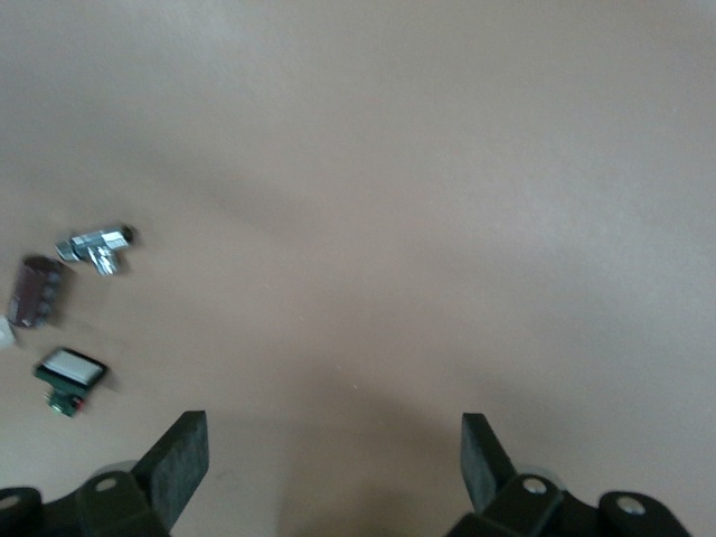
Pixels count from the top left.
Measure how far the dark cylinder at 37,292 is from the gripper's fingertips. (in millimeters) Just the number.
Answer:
349
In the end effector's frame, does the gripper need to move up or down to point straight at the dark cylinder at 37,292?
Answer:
up
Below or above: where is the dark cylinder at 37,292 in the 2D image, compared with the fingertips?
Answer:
above
